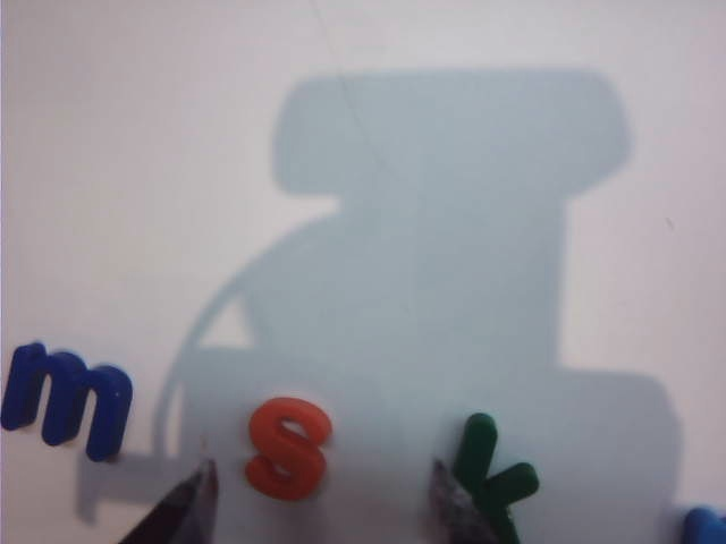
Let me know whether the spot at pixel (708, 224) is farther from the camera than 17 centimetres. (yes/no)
no
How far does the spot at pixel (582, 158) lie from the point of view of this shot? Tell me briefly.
About 11.7 centimetres.
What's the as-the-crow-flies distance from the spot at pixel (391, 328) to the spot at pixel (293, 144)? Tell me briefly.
They're about 5.1 centimetres apart.
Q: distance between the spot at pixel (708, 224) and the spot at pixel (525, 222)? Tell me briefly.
It's about 3.8 centimetres.
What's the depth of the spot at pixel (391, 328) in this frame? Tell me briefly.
The spot at pixel (391, 328) sits about 12.4 centimetres away.
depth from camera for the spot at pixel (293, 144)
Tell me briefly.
Roughly 12.7 centimetres from the viewpoint.
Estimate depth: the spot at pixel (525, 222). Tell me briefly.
I'd estimate 11.9 centimetres.
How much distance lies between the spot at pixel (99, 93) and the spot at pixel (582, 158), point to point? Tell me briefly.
Around 12.1 centimetres.
